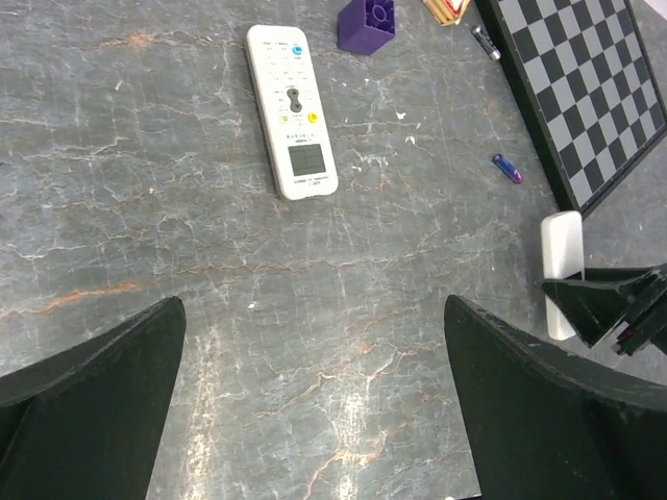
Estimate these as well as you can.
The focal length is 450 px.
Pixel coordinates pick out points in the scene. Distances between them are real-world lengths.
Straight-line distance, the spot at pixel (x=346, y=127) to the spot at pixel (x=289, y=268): 13 cm.
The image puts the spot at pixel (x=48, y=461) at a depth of 7 cm.
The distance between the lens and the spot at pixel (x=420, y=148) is 43 cm.
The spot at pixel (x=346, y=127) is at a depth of 39 cm.
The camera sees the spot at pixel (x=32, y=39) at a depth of 27 cm.
